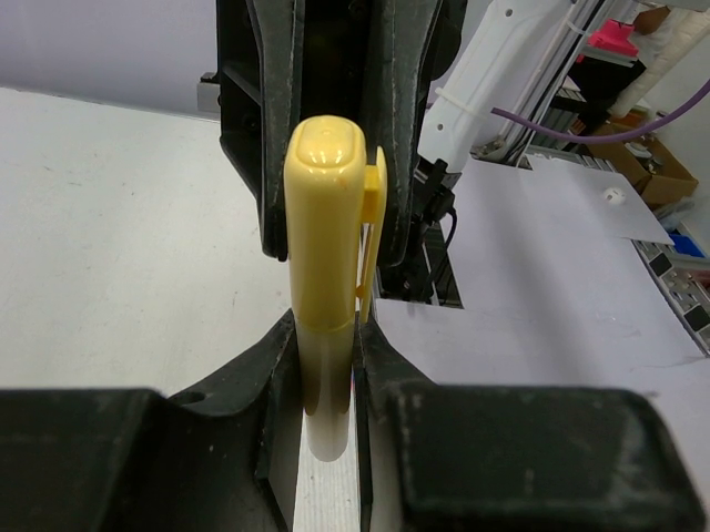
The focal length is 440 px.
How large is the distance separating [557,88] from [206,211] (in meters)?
0.615

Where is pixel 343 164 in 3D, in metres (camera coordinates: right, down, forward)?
(-0.001, -0.019, 0.077)

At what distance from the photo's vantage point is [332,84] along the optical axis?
143 mm

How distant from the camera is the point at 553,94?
74.6 cm

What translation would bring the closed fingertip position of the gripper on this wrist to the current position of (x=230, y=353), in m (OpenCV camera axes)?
(-0.113, 0.068, 0.294)

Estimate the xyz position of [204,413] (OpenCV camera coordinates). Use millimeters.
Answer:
(-14, 14, 41)

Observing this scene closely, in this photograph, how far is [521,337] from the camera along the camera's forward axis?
560 mm

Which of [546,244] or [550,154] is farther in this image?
[550,154]

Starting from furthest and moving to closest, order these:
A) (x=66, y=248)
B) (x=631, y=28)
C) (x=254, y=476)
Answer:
(x=631, y=28)
(x=66, y=248)
(x=254, y=476)

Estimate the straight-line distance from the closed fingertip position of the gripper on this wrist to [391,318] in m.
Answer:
0.379

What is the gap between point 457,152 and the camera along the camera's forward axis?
0.465m

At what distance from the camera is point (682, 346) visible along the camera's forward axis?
62.7 centimetres

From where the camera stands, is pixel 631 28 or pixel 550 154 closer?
pixel 550 154

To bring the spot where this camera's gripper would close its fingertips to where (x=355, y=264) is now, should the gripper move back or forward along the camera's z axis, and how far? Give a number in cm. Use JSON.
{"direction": "back", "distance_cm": 5.5}

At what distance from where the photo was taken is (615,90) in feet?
5.075

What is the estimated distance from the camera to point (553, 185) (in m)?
0.826

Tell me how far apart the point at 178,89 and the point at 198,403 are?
0.754 meters

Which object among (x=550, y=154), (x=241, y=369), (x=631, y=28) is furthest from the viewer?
(x=631, y=28)

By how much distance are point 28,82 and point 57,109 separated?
0.114 metres

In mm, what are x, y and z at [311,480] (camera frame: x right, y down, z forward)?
(-31, 186, 383)

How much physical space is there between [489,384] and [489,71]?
335 mm

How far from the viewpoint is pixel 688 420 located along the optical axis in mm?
537

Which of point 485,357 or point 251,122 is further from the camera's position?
point 485,357

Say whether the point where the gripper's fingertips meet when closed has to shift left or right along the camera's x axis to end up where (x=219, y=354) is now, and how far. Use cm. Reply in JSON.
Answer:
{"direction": "left", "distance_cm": 12.4}

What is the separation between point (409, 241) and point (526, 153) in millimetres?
475

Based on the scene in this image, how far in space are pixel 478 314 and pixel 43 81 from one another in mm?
748

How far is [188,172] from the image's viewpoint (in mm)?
602
